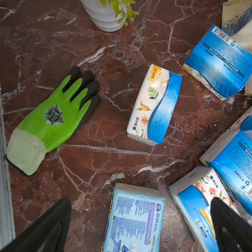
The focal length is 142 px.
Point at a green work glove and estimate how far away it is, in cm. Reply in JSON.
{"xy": [55, 115], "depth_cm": 30.8}
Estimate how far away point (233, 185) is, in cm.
26.6
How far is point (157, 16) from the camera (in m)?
0.388
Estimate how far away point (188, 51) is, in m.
0.380
